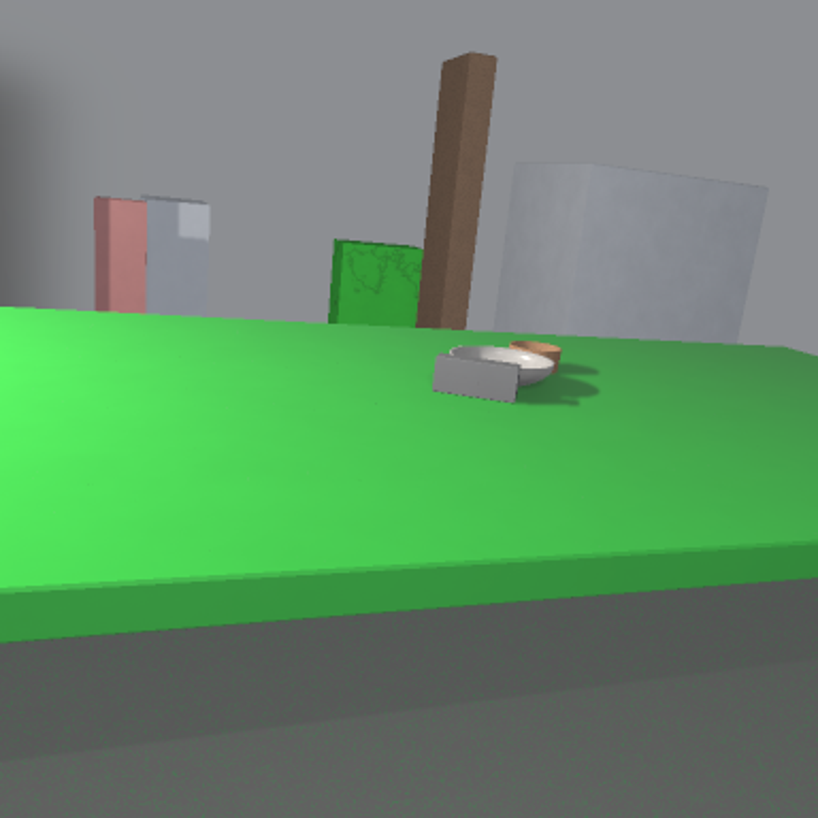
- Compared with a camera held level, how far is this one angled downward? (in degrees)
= 15
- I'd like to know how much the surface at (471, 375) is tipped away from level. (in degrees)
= 90
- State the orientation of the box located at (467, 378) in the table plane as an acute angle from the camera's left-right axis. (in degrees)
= 13
